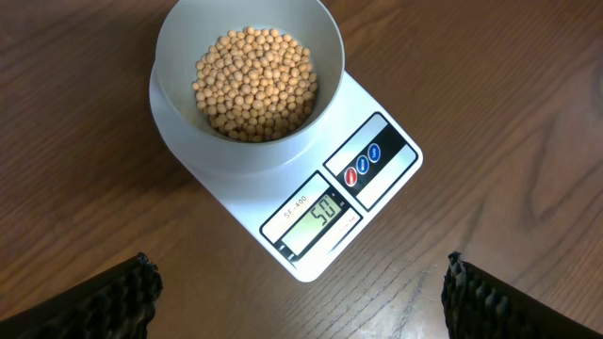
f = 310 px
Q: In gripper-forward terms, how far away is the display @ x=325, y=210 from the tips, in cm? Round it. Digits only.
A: 14
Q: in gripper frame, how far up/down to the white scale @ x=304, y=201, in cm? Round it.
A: down 6
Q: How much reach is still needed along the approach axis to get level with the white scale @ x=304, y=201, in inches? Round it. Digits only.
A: 5
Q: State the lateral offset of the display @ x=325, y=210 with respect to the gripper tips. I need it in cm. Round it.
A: right 2
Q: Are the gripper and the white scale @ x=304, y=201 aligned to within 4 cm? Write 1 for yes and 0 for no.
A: 0
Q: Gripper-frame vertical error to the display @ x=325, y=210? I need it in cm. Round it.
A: down 7
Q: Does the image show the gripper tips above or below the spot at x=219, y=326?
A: above
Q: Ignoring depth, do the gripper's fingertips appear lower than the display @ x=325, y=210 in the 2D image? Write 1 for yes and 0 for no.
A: 1
